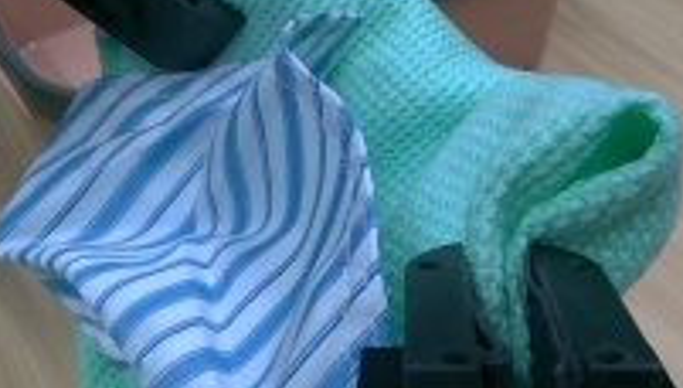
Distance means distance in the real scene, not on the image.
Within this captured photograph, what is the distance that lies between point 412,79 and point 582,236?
60 mm

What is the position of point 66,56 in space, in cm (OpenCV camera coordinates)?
(-14.1, -7.0, 40.9)

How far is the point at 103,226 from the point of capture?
6.21 inches

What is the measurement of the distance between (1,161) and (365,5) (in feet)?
0.872

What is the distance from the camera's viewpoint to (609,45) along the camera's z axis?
41.2 centimetres

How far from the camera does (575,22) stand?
0.428 meters

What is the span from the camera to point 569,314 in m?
0.082

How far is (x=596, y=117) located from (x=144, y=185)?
9.6 cm

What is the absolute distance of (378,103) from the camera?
0.154 meters

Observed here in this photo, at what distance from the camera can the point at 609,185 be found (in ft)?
0.332

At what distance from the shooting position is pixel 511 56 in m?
0.375

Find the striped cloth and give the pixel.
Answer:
[208, 239]

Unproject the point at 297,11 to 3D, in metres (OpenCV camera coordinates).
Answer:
(-0.008, -0.035, 0.151)

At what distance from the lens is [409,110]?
0.149m

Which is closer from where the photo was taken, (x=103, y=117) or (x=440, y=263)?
(x=440, y=263)

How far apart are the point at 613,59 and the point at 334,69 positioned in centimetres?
29.4
